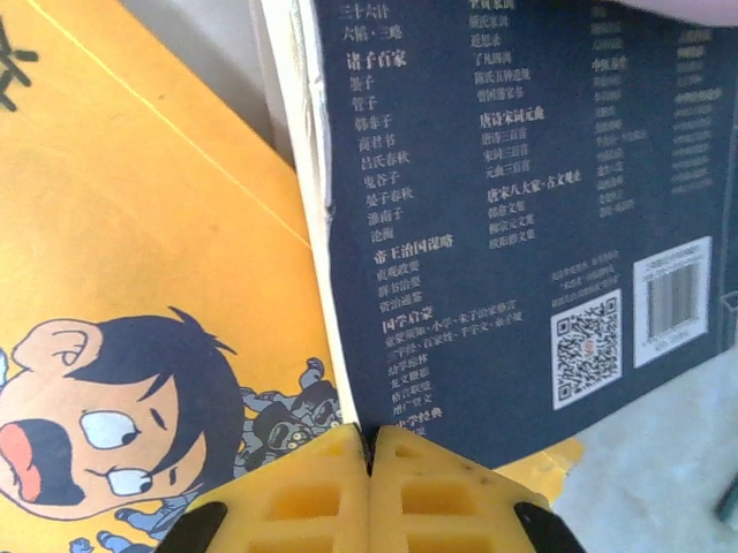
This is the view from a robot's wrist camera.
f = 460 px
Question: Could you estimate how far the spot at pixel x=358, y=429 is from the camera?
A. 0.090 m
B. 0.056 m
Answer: A

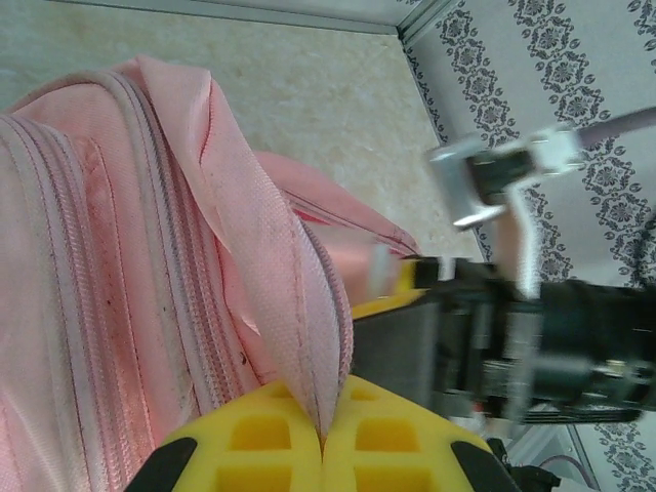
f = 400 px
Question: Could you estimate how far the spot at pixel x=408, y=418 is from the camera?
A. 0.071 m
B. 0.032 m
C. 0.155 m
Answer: A

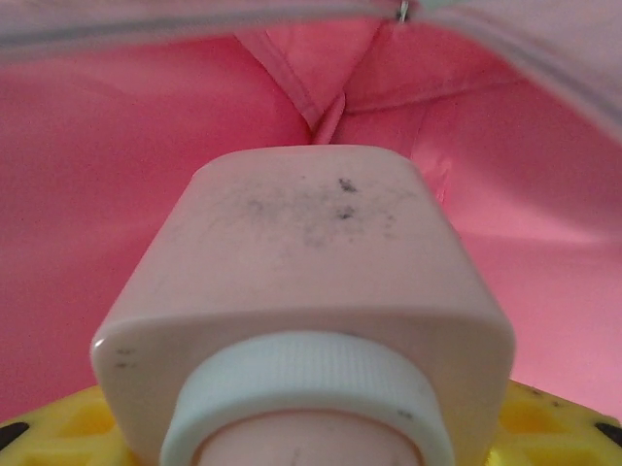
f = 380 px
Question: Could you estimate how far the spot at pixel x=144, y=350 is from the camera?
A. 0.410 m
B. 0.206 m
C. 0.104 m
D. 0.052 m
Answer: D

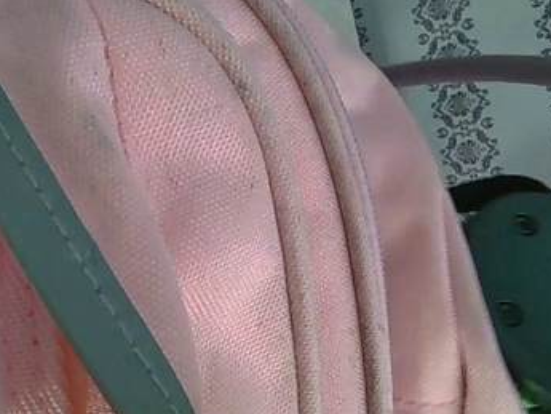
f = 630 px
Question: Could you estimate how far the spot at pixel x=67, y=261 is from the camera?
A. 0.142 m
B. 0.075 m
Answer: B

